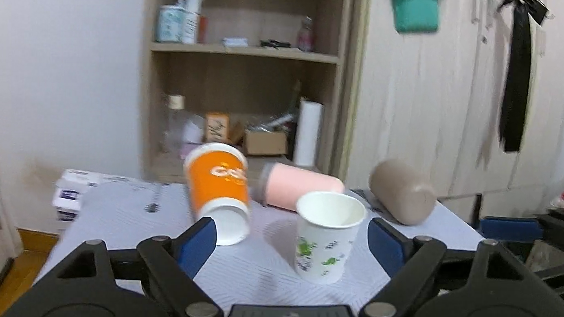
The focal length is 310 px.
far object the orange cup near x=216, y=169 vs the white paper cup near x=320, y=228: orange cup
depth at the pink tumbler near x=284, y=184 (millimeters): 433
the white paper cup near x=320, y=228 measured length (millimeters): 101
Distance (the pink tumbler near x=284, y=184, the orange cup near x=216, y=169) (millimeters): 101
